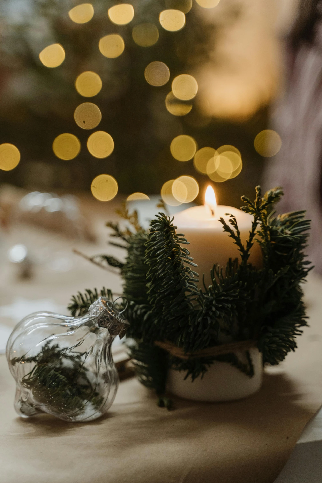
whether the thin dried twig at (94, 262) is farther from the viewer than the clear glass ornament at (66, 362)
Yes.

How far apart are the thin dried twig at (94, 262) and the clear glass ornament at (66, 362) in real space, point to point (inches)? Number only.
4.4

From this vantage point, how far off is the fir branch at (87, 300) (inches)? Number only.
20.1

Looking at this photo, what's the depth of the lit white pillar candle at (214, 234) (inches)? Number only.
18.9

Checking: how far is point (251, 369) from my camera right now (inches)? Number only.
19.6

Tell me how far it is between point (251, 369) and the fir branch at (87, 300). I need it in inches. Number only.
5.4

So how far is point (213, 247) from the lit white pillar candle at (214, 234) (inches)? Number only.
0.4

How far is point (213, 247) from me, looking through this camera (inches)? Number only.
19.0

